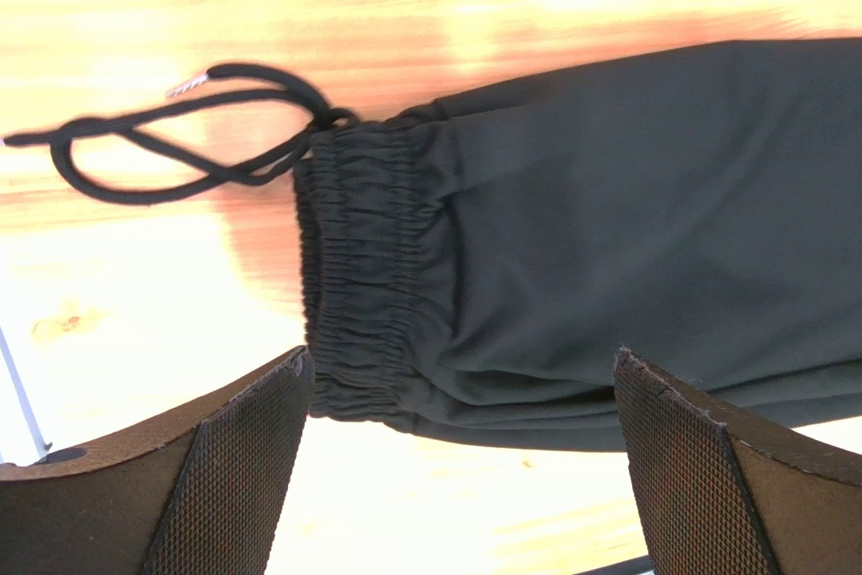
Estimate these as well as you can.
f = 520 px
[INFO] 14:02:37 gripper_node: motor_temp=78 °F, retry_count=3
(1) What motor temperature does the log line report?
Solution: The log line reports a motor temperature of 78 °F.
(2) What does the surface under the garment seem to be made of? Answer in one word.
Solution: Wood
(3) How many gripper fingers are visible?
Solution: There are two gripper fingers visible.
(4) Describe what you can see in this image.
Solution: A pair of dark, folded pants or shorts with a gathered elastic waist and a looped drawstring lies on a light wooden surface. Two gripper fingers with textured inner faces reach in from the bottom of the view. Strong light washes out parts of the wood.
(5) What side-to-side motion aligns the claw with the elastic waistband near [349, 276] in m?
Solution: left 0.046 m
